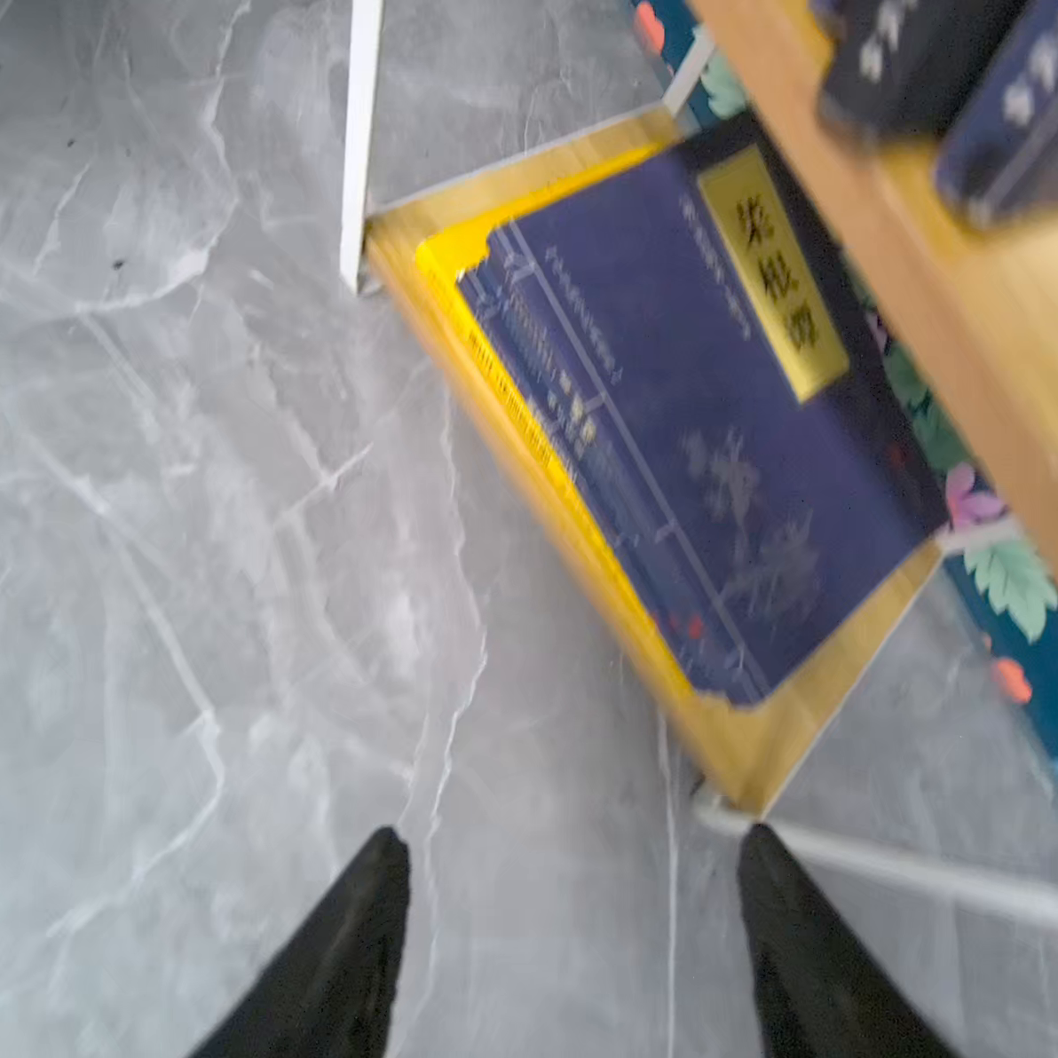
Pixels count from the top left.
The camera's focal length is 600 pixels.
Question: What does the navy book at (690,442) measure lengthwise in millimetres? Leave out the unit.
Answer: 188

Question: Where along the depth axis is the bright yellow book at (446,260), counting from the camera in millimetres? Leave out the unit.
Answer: 244

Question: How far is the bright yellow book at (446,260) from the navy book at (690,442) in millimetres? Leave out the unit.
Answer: 120

